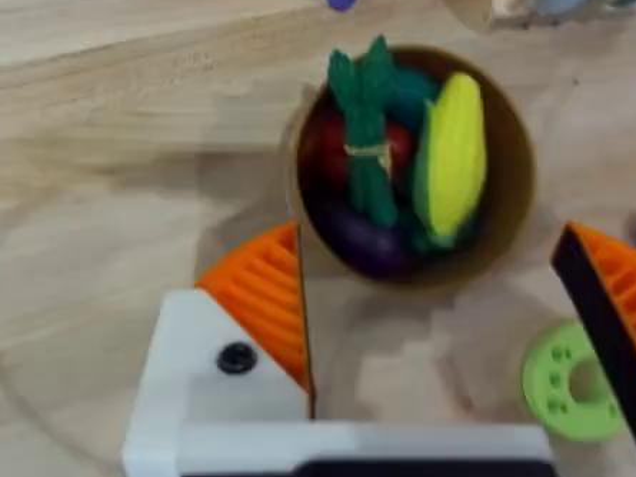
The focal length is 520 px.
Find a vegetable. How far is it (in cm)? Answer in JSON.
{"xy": [366, 133], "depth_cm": 30.6}
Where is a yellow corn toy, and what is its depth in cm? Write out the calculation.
Position in the image: (452, 156)
Endpoints: (442, 247), (462, 71)
Apparent size = sqrt((462 - 442)^2 + (247 - 71)^2) = 177 px
Actual size ≈ 10.4 cm
Distance from the camera = focal length * actual size / apparent size = 520 * 10.4 / 177 = 30.6 cm
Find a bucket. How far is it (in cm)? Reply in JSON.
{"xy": [502, 227], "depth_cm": 31.4}
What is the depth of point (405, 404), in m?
0.375
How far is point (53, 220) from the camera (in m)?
0.350
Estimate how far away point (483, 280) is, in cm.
39.4
